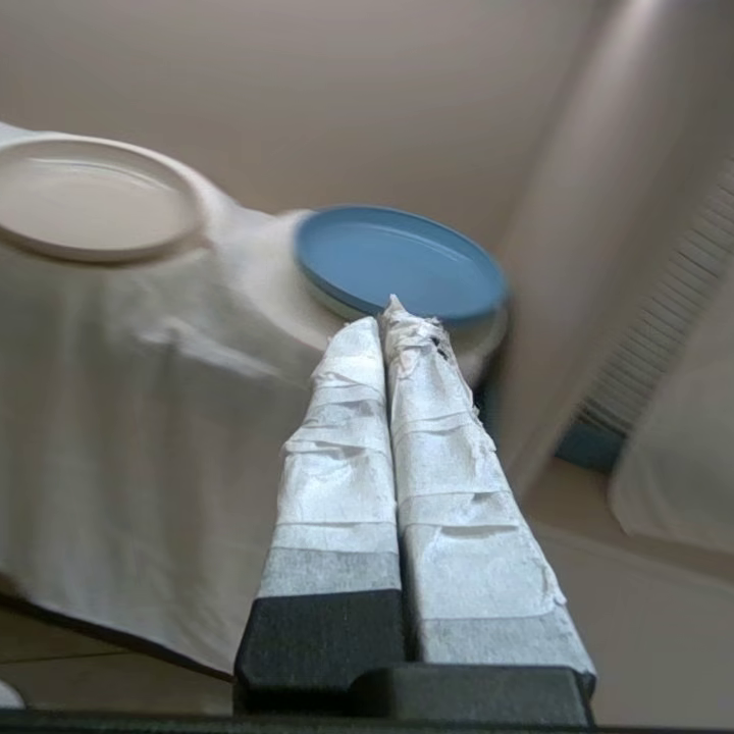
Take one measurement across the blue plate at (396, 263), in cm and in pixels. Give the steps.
Physical size ≈ 19.1 cm
Opposite edges: (296, 247), (504, 281)
Apparent size = √((504 - 296)² + (281 - 247)²) = 211 px
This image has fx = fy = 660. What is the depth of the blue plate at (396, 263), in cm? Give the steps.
Distance = focal length · physical size / apparent size = 660 · 19.1 / 211 = 59.7 cm
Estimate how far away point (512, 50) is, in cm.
66.1
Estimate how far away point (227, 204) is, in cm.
66.5
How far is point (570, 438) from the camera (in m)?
0.573
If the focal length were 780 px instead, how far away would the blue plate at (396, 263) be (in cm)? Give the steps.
Distance = focal length · physical size / apparent size = 780 · 19.1 / 211 = 70.6 cm
